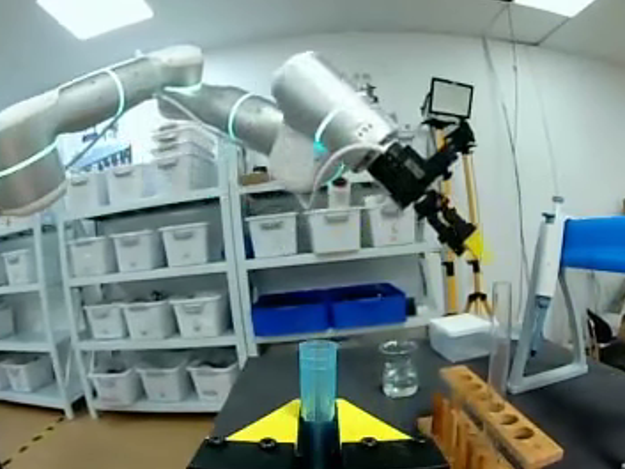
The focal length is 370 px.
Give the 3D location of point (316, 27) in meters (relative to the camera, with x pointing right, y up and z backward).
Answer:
(0.019, 1.586, -2.544)

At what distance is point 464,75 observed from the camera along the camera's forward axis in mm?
2610

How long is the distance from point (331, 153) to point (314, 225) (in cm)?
147.3

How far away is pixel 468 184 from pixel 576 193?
130.7 cm

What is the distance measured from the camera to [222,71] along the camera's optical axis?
8.593 feet

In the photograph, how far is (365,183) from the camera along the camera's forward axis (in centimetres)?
212.5

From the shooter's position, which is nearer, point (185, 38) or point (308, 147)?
point (308, 147)

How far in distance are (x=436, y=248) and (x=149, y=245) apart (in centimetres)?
167.6

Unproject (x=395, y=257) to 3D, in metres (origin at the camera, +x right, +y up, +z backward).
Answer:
(0.578, -0.155, -2.557)

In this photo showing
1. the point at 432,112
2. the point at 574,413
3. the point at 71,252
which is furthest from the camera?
the point at 71,252

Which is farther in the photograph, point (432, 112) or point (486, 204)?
point (486, 204)

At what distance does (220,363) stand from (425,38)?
9.375 feet

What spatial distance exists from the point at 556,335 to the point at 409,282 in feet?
4.42

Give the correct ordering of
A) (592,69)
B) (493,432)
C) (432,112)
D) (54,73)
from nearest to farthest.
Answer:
(493,432)
(432,112)
(54,73)
(592,69)

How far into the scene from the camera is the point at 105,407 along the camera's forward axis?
2.01 metres

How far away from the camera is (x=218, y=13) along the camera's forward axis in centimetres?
219.4

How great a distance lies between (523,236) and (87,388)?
3.33 meters

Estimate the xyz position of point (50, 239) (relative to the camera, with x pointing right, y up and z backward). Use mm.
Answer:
(-1933, 7, -2270)

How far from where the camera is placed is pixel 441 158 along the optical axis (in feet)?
1.60

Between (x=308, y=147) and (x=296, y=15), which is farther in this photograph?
(x=296, y=15)

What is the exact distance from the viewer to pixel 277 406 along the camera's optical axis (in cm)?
57.7

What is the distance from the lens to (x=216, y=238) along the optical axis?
7.342 ft

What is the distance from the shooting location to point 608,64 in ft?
8.59
